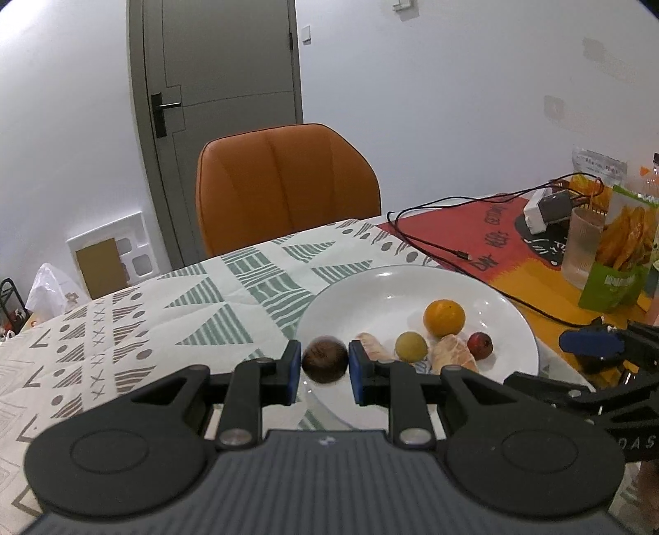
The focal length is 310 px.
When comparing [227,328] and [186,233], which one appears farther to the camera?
[186,233]

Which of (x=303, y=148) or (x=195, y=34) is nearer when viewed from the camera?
(x=303, y=148)

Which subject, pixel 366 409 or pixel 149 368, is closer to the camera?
pixel 366 409

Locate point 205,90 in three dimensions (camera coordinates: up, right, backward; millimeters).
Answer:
(930, -614, -1253)

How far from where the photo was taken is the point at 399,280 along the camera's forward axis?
1.038 feet

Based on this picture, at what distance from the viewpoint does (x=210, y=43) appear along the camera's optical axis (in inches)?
44.84

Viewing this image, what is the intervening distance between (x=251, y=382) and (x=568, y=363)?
1.040 ft

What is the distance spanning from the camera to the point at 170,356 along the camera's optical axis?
0.267 meters

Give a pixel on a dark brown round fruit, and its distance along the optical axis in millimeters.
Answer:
[324, 359], 132 millimeters

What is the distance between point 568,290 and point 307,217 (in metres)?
0.624

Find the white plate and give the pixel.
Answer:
(411,284)

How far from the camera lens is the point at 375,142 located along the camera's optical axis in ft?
3.806

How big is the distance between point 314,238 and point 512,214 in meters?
0.435

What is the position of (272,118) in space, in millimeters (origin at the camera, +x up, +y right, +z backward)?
(855, -300, -1499)

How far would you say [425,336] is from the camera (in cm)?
27.9

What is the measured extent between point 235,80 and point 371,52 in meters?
0.746

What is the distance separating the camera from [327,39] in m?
1.133

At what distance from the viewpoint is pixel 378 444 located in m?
0.057

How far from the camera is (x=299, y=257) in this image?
0.432 m
